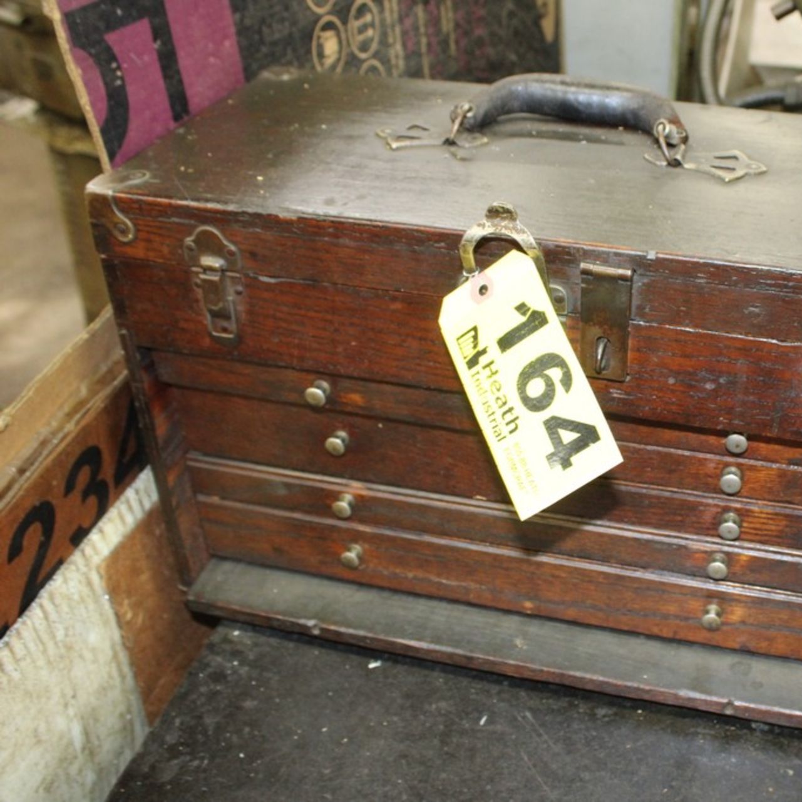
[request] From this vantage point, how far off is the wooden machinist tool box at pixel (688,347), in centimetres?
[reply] Roughly 79.8 centimetres.
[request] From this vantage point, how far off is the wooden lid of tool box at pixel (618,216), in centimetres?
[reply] Roughly 81.2 centimetres.
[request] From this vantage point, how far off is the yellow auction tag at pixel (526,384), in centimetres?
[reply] Roughly 80.2 centimetres.
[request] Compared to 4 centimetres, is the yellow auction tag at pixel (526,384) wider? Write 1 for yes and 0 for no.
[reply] 1
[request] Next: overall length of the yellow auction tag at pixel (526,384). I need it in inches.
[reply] Roughly 4.9 inches.
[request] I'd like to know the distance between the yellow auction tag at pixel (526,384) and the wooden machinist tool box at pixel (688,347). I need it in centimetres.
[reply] Roughly 8.7 centimetres.
